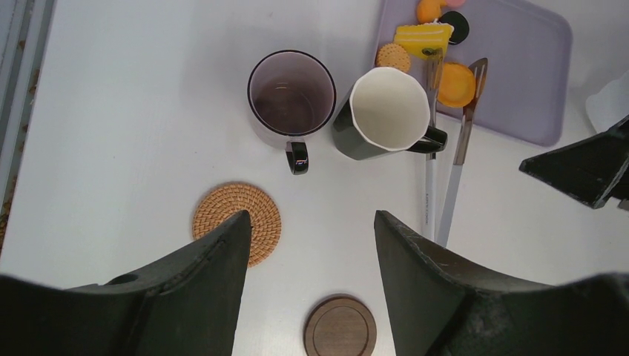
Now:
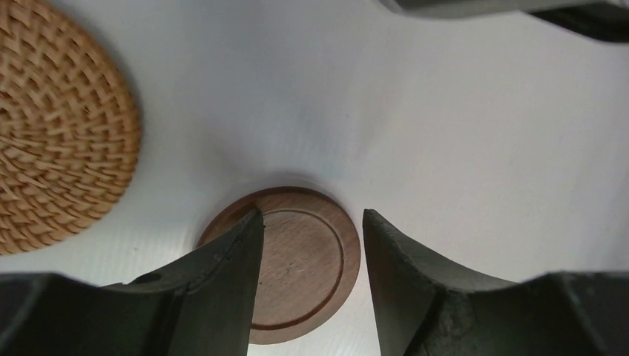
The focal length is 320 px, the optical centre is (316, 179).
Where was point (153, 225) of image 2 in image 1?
[288, 254]
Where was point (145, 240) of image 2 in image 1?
[285, 261]
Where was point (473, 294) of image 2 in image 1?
on the gripper
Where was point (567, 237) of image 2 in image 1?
[499, 236]
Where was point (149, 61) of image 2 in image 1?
[280, 196]
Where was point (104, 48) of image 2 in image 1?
[267, 195]
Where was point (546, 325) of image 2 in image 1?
on the gripper
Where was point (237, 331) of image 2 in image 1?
on the gripper
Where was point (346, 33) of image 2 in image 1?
[343, 169]
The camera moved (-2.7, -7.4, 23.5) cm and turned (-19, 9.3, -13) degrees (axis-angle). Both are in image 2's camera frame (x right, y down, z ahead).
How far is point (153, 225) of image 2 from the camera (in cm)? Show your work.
In image 1: (288, 254)
Lens distortion: small
Without the rotation = (288, 254) rotated by (19, -9.3, 13) degrees = (231, 133)
Disparity in y = 133 - 225 = -92 px
Pixels from centre = 133 - 179 = -46 px
Depth = (focal length * move down - pixels from centre * move ahead) / disparity = (320 * (-7.4) - (-46) * 23.5) / (-92) = (-2368 - (-1081)) / (-92) = -1287 / (-92) = 14.0 cm
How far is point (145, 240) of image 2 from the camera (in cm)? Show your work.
In image 1: (285, 261)
Lens distortion: small
Without the rotation = (285, 261) rotated by (19, -9.3, 13) degrees = (227, 140)
Disparity in y = 140 - 240 = -100 px
Pixels from centre = 140 - 179 = -39 px
Depth = (focal length * move down - pixels from centre * move ahead) / disparity = (320 * (-7.4) - (-39) * 23.5) / (-100) = (-2368 - (-916.5)) / (-100) = -1451.5 / (-100) = 14.5 cm
